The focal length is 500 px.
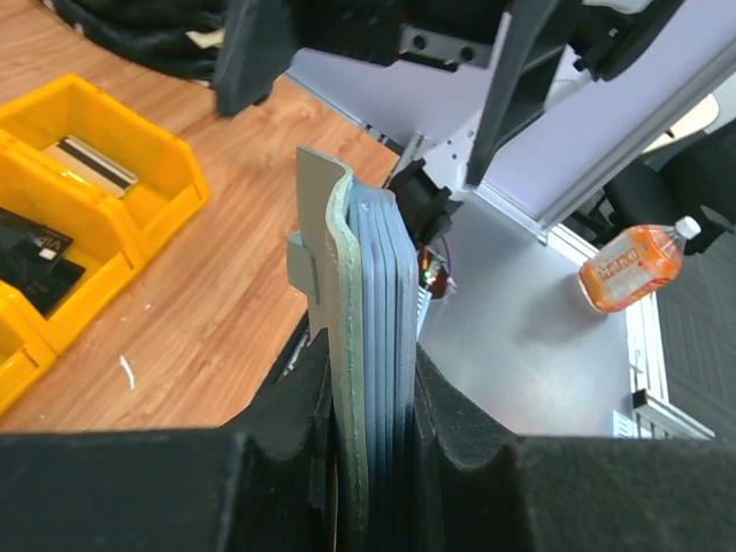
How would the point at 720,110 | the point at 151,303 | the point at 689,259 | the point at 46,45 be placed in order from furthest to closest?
the point at 689,259 > the point at 720,110 > the point at 46,45 > the point at 151,303

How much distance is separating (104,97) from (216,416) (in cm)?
34.9

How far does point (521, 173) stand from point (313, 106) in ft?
1.252

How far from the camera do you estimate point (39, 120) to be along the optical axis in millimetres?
506

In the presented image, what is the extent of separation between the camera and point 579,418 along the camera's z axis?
0.696 m

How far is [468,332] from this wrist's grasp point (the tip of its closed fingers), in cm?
56.1

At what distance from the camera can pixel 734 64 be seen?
663 millimetres

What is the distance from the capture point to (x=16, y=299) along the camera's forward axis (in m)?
0.374

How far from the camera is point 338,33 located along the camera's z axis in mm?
200

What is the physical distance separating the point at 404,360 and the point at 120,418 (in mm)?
423

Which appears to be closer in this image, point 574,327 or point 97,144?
point 97,144

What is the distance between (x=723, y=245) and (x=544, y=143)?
3.703 m

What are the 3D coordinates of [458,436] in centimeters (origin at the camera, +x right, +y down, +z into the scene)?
(1.4, 2.4, 7.4)

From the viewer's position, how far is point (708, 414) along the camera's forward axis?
2333 mm

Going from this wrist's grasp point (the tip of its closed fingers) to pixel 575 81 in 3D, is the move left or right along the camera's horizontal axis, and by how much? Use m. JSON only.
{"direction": "right", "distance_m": 0.205}

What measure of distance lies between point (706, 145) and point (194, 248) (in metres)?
2.726

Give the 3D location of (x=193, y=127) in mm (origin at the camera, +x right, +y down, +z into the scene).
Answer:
(-231, -197, 664)

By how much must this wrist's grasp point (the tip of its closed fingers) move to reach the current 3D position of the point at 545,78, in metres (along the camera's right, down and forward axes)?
(0.065, -0.096, 0.039)

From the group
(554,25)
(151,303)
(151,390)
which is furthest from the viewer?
(151,303)

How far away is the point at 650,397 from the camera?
2.490 feet

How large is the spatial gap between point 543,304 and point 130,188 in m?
0.624

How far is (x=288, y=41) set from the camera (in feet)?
0.592

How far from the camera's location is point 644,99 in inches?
29.02

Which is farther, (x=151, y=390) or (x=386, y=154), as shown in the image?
(x=386, y=154)

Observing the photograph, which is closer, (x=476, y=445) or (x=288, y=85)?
(x=476, y=445)

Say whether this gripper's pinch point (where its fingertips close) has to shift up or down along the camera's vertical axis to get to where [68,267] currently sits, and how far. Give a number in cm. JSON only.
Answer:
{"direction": "up", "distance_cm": 2.8}

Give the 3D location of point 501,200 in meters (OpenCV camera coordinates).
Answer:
(0.247, -0.138, 0.909)
